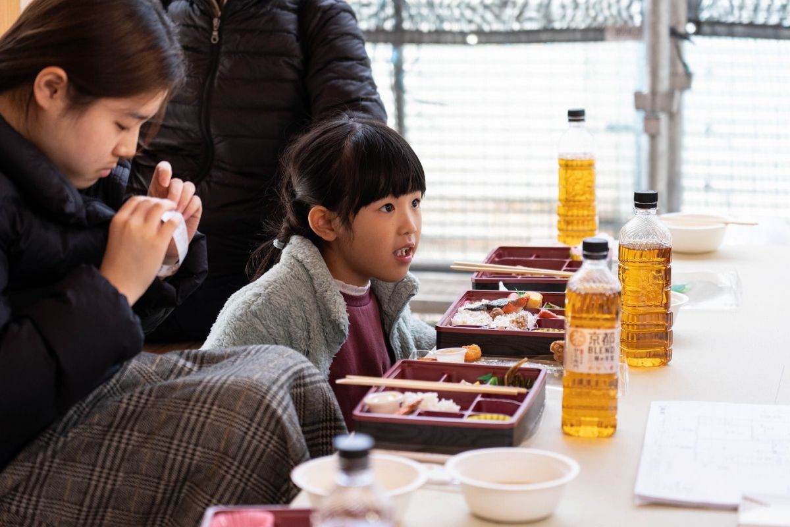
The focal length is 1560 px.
Input: Could you estimate how far the wooden chopsticks near [430, 385] is from the camera?
Output: 1.70 m
Input: Camera distance of the bento box near [461, 423]?
Output: 1.60 m
Input: How far from the camera would you say the white plastic bowl near [384, 473] is?
Output: 1.50 m
Input: Of the young girl near [340, 257] and the plastic tea bottle near [591, 345], which has the smaller depth?
Output: the plastic tea bottle
Input: The spot at [485, 277] — depth?
Output: 2.34 m
Input: distance from the young girl near [340, 257] to the bento box near [461, 423]?
Output: 0.70 m
Input: The spot at [364, 356] is how far from the camera?
Output: 2.27 m
